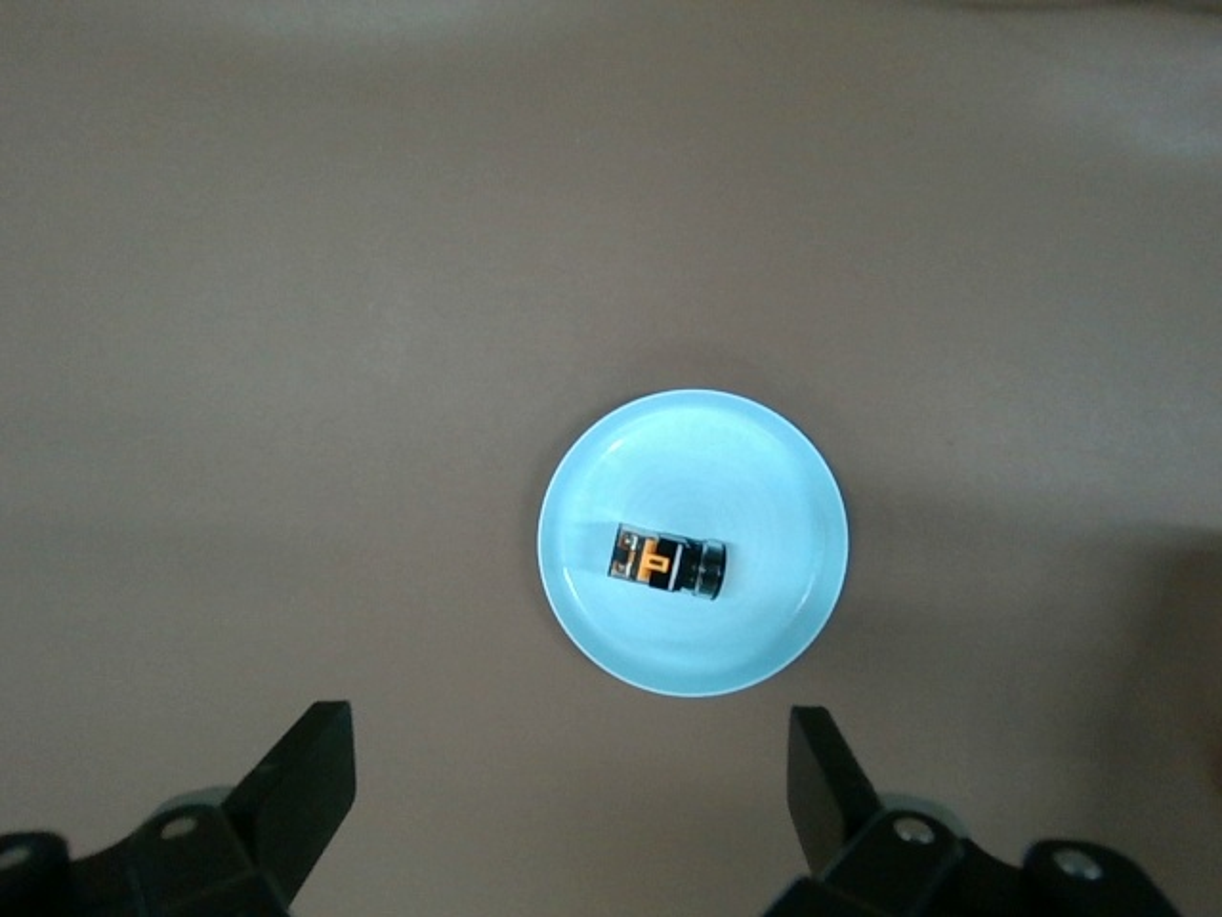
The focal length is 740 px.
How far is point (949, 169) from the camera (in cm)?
44.8
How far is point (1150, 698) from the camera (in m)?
0.460
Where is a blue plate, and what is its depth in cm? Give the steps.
Position in the image: (701, 467)
Opposite edges: (539, 543), (846, 543)
Size in the image = 846 − 539 = 307 px
Real size ≈ 18.7 cm
Depth = focal length × real size / size in the image = 740 × 18.7 / 307 = 45.1 cm
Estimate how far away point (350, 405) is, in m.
0.467
